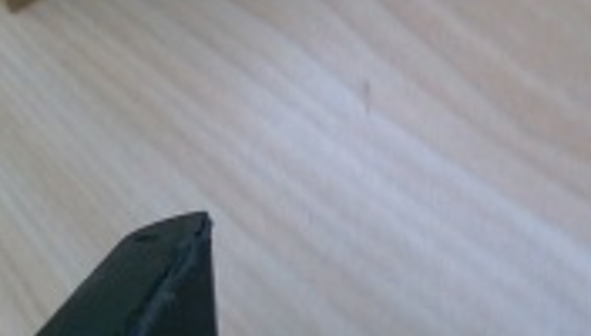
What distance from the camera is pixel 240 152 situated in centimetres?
17.1

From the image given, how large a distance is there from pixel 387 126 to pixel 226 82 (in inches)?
1.59

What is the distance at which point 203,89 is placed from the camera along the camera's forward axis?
7.08 inches

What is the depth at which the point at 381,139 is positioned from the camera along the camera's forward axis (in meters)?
0.173

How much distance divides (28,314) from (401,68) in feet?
0.335

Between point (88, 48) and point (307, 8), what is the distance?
0.055 meters

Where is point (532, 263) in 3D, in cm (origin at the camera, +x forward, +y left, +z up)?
(15.7, -5.3, -2.1)

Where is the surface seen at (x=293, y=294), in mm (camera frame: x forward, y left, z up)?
(153, 0, -26)

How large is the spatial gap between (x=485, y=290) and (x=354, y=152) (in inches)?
1.73

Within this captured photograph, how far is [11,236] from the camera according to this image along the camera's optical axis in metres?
0.159

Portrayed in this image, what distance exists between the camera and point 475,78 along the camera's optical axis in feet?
0.603

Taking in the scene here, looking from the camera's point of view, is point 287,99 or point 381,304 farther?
point 287,99

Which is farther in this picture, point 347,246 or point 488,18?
point 488,18

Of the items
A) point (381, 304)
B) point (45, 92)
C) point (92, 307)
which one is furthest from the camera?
point (45, 92)

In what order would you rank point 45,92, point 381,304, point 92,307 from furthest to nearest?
1. point 45,92
2. point 381,304
3. point 92,307

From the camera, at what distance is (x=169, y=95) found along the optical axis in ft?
0.585

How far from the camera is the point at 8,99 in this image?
0.580 feet

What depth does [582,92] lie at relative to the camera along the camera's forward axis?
182 mm

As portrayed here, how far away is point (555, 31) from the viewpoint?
19.3 centimetres

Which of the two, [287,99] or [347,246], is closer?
[347,246]

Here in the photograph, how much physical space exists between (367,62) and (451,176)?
38mm

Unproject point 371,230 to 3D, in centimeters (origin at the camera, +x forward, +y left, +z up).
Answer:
(16.1, -1.7, -1.4)

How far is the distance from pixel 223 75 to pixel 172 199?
0.036m
